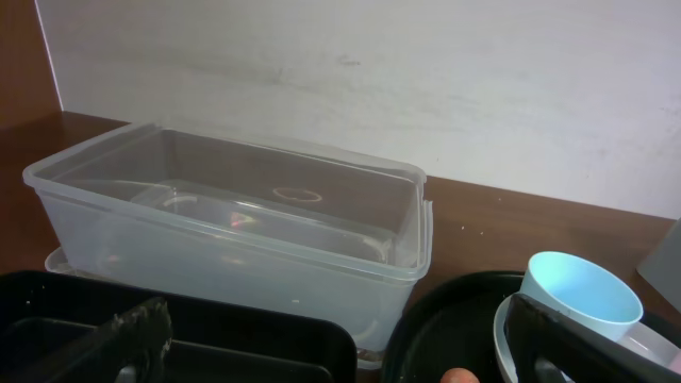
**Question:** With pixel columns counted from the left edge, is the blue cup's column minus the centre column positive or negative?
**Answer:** positive

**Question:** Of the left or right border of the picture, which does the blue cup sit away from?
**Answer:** left

